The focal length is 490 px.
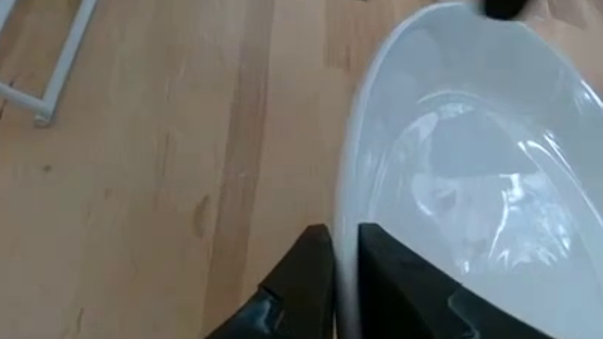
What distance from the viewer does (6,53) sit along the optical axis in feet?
0.62

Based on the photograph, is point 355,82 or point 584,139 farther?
point 355,82

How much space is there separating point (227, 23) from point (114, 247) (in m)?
0.12

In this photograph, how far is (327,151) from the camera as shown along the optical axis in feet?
0.73

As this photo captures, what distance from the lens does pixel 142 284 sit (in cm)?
16.8

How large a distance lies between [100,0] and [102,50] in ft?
0.10

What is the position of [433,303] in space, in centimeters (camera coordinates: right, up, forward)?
(1.9, -1.9, 6.8)

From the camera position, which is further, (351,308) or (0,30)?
(0,30)

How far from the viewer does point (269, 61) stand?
0.24 metres

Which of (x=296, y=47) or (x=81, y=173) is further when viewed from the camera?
(x=296, y=47)

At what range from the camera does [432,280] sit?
0.250ft

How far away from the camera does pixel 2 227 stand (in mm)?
160

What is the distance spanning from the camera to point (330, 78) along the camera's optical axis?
0.807 feet

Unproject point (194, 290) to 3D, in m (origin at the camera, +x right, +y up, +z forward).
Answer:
(-0.038, -0.043, 0.173)

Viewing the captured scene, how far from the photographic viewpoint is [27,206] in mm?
167

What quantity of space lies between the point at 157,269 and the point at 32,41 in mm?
110

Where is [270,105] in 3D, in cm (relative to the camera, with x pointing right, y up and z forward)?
(-1.4, 3.0, 22.5)

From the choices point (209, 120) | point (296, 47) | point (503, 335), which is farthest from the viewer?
point (296, 47)

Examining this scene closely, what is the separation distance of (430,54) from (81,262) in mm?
140

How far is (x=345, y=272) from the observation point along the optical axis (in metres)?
0.09

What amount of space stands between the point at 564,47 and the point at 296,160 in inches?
9.30

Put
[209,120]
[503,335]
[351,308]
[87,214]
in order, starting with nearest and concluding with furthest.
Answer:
[503,335]
[351,308]
[87,214]
[209,120]

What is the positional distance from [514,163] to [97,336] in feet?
0.57
